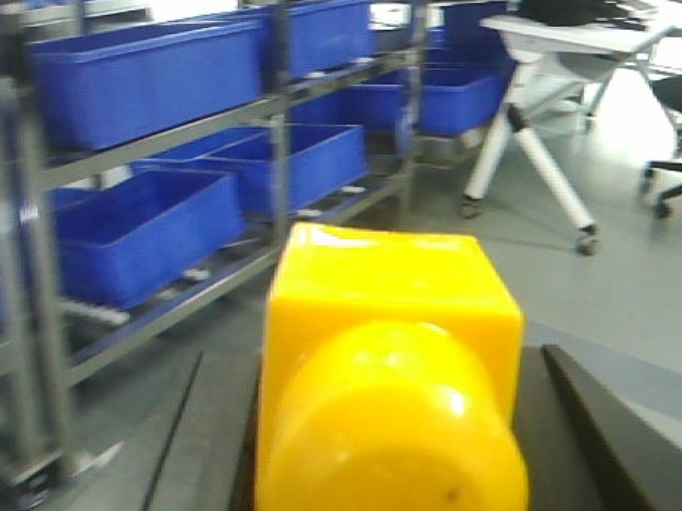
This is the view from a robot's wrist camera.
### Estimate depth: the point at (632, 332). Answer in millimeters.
approximately 2070 mm

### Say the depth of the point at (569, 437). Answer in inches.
approximately 3.6 in

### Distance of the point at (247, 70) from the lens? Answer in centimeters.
approximately 155.5 cm

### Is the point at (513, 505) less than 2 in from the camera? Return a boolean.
false

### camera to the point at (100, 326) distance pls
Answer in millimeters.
approximately 1594 mm

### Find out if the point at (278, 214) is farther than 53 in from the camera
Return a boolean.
true

